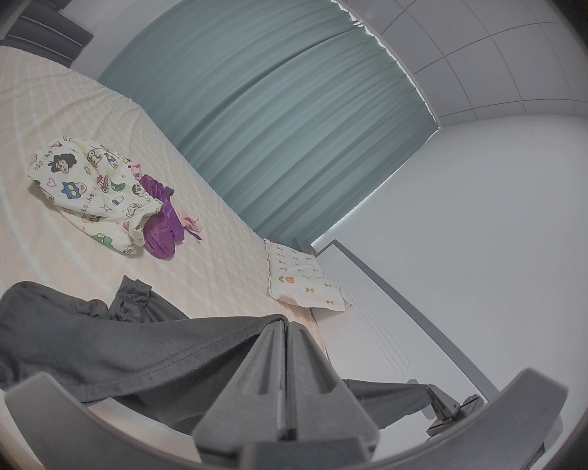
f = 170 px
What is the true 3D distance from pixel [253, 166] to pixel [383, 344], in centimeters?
159.0cm
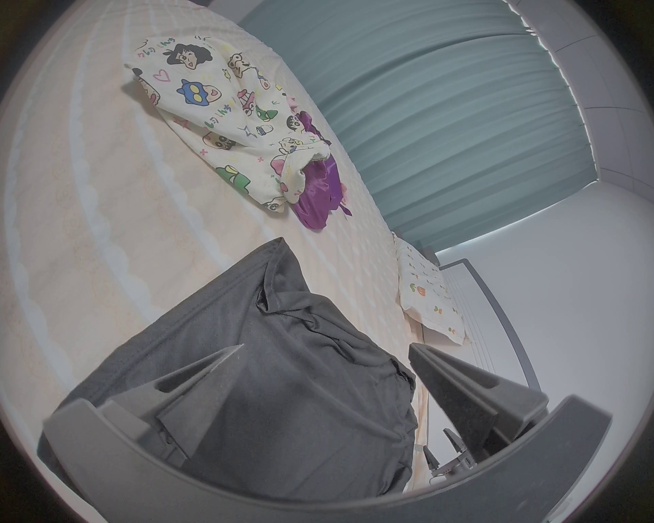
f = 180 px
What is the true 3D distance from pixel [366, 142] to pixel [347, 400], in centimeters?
156.6cm
